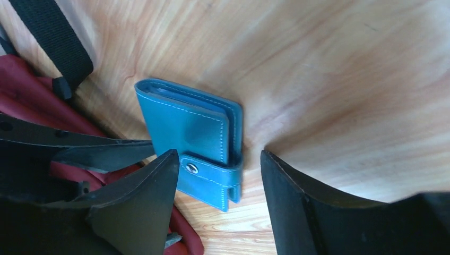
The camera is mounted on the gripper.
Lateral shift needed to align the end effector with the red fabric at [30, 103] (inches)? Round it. left by 8 inches
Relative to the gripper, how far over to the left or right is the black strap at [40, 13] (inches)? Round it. left by 5 inches
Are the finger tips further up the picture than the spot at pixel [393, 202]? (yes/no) yes
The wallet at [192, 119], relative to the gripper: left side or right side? left
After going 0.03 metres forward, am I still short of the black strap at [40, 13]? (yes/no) yes
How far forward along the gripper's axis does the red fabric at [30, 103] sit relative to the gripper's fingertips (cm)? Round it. 10 centimetres
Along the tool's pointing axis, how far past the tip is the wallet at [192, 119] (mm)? 11 millimetres
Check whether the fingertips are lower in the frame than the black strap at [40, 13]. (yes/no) yes
